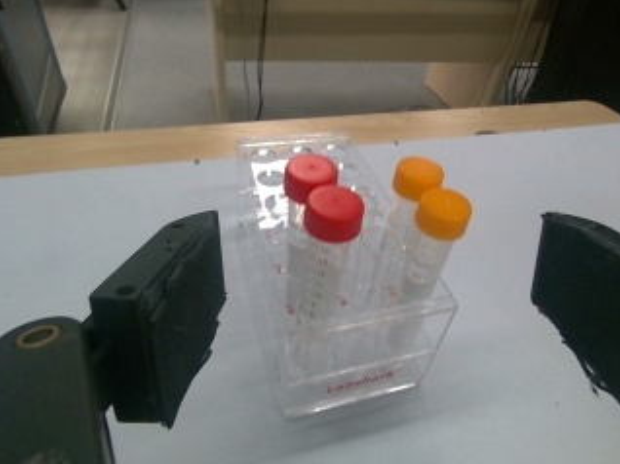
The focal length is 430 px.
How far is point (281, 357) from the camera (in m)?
0.180
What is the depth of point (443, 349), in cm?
25.8
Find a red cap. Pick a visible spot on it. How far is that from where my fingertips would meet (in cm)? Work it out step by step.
Where the fingertips would meet: at (372, 237), depth ≈ 11.2 cm
Red cap: at (334, 215), depth ≈ 14.5 cm
Ahead = object depth - fingertip depth = 14.5 - 11.2 = 3.3 cm
Right of the fingertips ≈ -1.0 cm
Down from the fingertips ≈ -0.7 cm
Total distance = √(ahead² + right² + down²) = √(3.3² + (-1.0)² + (-0.7)²) = 3.5 cm
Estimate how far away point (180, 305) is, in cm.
7.3
